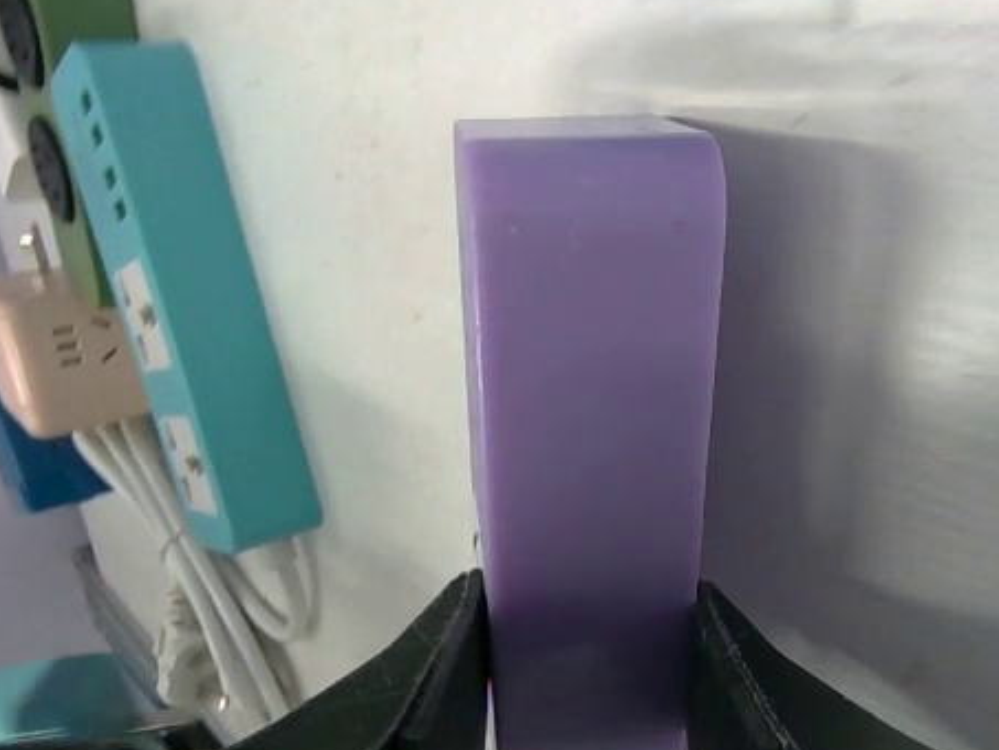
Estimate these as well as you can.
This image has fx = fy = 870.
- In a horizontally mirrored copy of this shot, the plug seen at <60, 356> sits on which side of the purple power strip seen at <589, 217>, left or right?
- right
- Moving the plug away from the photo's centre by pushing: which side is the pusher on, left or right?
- right
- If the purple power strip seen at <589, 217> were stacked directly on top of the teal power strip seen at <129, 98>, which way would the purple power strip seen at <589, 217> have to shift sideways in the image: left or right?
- left
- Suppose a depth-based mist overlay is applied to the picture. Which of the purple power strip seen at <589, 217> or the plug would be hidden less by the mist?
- the purple power strip
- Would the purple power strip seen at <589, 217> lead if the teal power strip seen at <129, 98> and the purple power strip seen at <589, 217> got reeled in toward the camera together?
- yes
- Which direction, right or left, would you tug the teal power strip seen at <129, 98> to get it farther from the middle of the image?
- left
